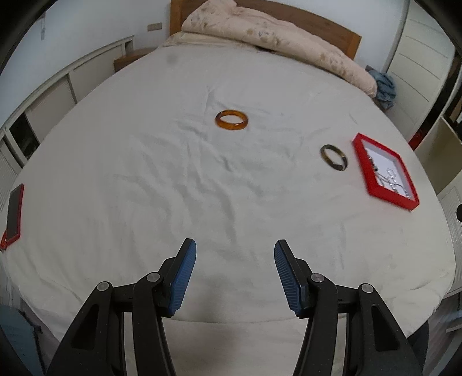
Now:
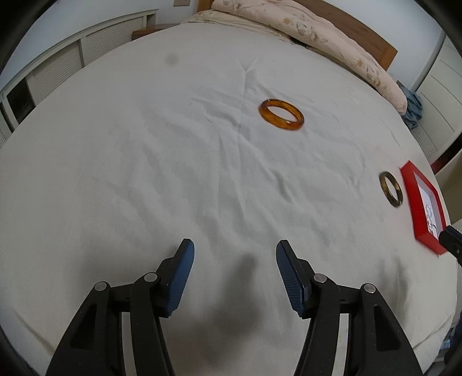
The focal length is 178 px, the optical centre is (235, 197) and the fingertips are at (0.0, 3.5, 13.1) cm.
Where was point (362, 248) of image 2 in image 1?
[295, 198]
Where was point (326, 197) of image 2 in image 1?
[261, 168]
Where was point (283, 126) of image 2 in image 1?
[231, 128]
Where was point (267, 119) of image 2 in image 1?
[220, 126]
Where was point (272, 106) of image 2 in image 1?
[225, 115]
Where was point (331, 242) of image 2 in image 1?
[264, 194]
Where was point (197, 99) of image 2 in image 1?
[172, 120]
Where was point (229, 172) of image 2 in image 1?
[192, 162]
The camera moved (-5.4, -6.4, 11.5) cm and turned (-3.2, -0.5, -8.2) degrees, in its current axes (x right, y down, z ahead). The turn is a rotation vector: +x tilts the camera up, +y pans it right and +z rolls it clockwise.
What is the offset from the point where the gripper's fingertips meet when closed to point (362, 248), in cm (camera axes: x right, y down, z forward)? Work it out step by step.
In image 1: (295, 198)
Lens distortion: too large to triangulate
Depth by eye ≈ 17.6 cm
Right of the camera ≈ 16.0 cm
Down from the camera ≈ 6.4 cm
Offset = (right, down, depth) − fingertips = (16.0, 6.4, 17.6) − (0.0, 3.5, 13.1) = (16.0, 2.9, 4.5) cm
Between the fingers? no
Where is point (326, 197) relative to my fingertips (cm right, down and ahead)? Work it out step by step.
In image 1: (261, 168)
Lens distortion: too large to triangulate
Depth by eye ≈ 19.9 cm
Right of the camera ≈ 11.3 cm
Down from the camera ≈ 0.1 cm
Offset = (right, down, depth) − fingertips = (11.3, 0.1, 19.9) − (0.0, 3.5, 13.1) = (11.3, -3.4, 6.8) cm
Between the fingers? no
